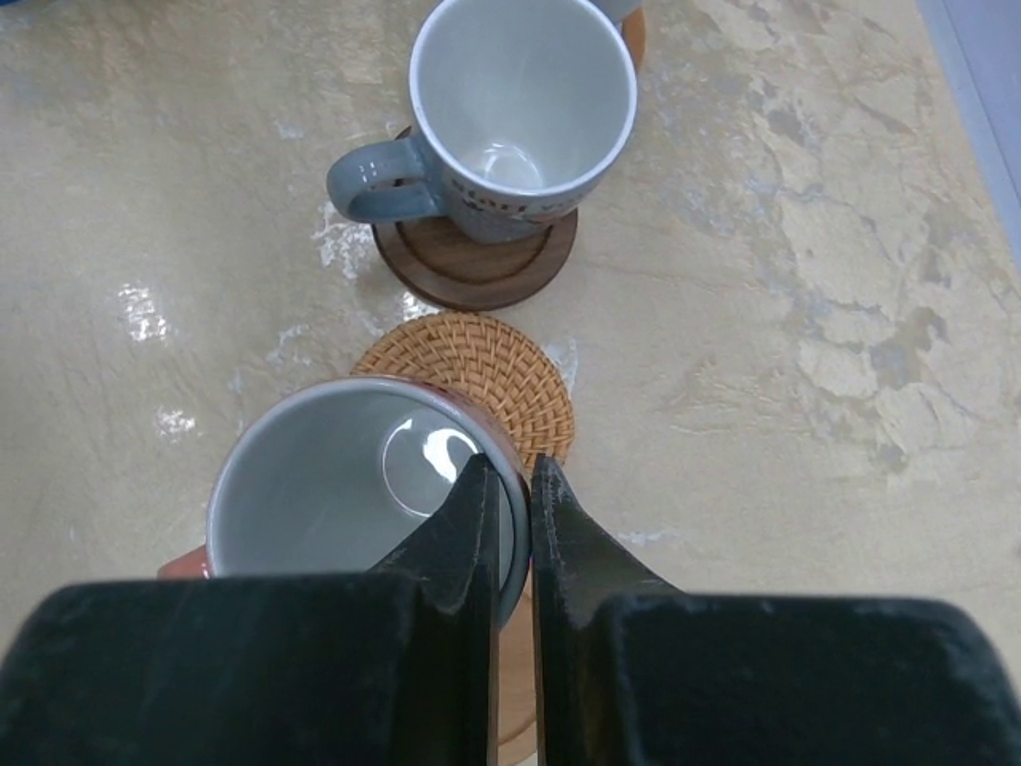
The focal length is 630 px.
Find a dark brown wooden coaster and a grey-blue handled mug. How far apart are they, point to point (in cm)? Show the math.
Dark brown wooden coaster: pixel (455, 272), depth ≈ 26.6 cm
Grey-blue handled mug: pixel (522, 83), depth ≈ 21.7 cm
Difference across the image ≈ 6.3 cm
Depth difference = 26.6 - 21.7 = 4.9 cm
Straight-line distance = √(difference across the image² + depth difference²) = √(6.3² + 4.9²) = 8.0 cm
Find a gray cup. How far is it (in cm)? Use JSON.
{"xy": [348, 463], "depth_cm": 16.7}
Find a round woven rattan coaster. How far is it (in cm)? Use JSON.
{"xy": [473, 355], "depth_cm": 26.5}
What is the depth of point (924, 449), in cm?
30.0
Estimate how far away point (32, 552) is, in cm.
23.9
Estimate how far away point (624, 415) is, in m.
0.279
